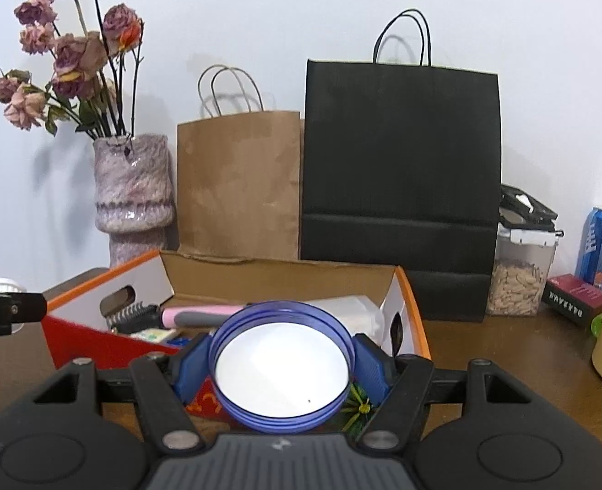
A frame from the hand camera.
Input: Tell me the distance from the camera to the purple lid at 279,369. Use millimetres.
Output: 132 millimeters
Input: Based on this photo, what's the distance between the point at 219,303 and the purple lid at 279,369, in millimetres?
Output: 344 millimeters
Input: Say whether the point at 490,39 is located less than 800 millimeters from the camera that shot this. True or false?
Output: true
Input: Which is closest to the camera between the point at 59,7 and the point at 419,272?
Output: the point at 419,272
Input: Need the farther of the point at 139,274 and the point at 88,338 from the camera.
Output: the point at 139,274
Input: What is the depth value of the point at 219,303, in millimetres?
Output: 459 millimeters
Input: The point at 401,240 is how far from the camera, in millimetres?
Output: 415 millimeters
